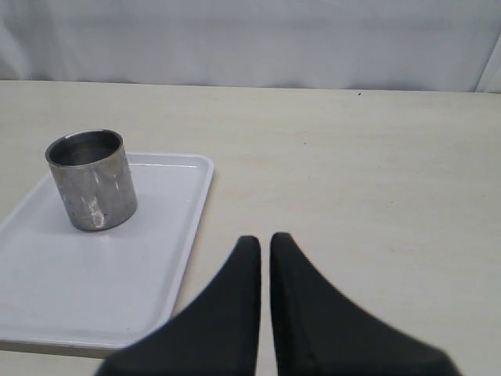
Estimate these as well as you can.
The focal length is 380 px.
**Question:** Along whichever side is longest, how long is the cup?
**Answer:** 10.5 cm

